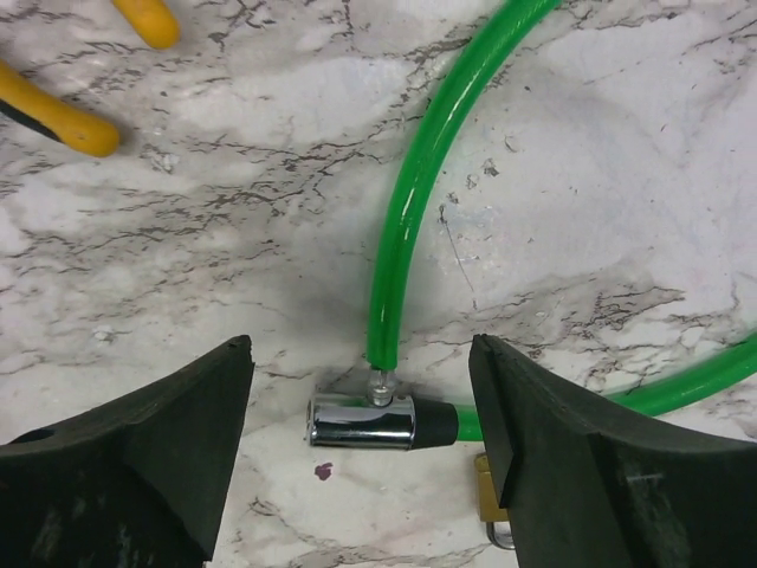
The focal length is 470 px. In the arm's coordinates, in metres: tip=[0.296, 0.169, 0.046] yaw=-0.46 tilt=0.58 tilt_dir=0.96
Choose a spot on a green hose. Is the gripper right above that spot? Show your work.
Green hose: pixel (509, 26)
Where the gripper would land: (359, 313)
Gap right in the image ≈ 0.048 m
Gap up in the image ≈ 0.097 m
Image right, in the arm's axes = (cos(yaw), sin(yaw)) = (cos(-0.46), sin(-0.46)) = (0.896, -0.444)
Image up, in the arm's axes = (-sin(yaw), cos(yaw)) = (0.444, 0.896)
Move = gap right · image right + gap up · image up = 0.048 · (0.896, -0.444) + 0.097 · (0.444, 0.896) = (0.086, 0.066) m
New position = tip + move = (0.296, 0.169) + (0.086, 0.066) = (0.382, 0.235) m
Length of the move = √(0.086² + 0.066²) = 0.108 m
Lined up (within 0.02 m)? 0.108 ≥ 0.02, so no
